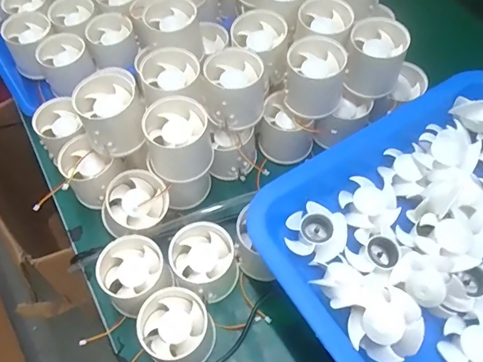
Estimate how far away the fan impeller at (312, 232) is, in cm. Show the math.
Edges: (284, 238), (347, 238)
Real span: about 4.7 cm
Span in pixels = 347 - 284 = 63 px
Focal length: about 430 px
Depth = focal length * real span / span in pixels = 430 * 4.7 / 63 = 32.1 cm
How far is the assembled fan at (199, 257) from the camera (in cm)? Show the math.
Edges: (207, 221), (208, 303)
Real span: about 6.9 cm
Span in pixels = sqrt((208 - 207)^2 + (303 - 221)^2) = 82 px
Depth = focal length * real span / span in pixels = 430 * 6.9 / 82 = 36.2 cm
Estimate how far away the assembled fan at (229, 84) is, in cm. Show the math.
Edges: (233, 47), (233, 131)
Real span: about 7.5 cm
Span in pixels = 131 - 47 = 84 px
Depth = focal length * real span / span in pixels = 430 * 7.5 / 84 = 38.4 cm
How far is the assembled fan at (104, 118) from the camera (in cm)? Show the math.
Edges: (93, 73), (132, 151)
Real span: about 7.6 cm
Span in pixels = sqrt((132 - 93)^2 + (151 - 73)^2) = 87 px
Depth = focal length * real span / span in pixels = 430 * 7.6 / 87 = 37.6 cm
